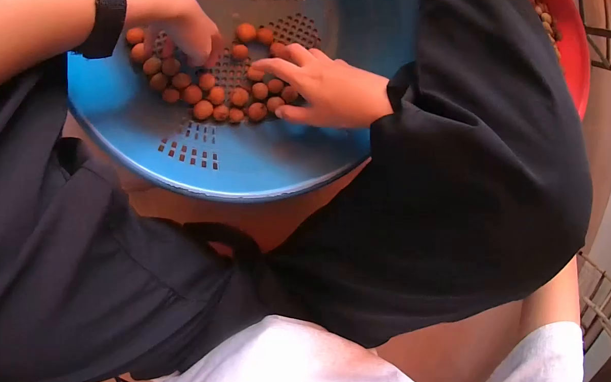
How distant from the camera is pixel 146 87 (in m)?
0.316

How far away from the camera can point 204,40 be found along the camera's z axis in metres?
0.249

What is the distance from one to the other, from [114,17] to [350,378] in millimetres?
294

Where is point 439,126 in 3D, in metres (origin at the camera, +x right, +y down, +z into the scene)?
(0.070, -0.032, 0.150)

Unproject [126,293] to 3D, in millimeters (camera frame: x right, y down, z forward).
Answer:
(-91, 55, 138)

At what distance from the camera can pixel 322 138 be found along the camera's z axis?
0.356 m

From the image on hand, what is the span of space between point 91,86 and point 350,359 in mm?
346

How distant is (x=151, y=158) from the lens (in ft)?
0.869

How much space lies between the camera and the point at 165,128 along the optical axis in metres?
0.314

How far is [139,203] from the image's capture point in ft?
1.281

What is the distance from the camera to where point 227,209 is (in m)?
0.450

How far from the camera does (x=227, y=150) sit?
1.110 feet

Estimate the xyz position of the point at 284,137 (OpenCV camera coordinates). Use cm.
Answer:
(-2.4, -6.2, 36.7)

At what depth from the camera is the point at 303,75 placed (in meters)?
0.275
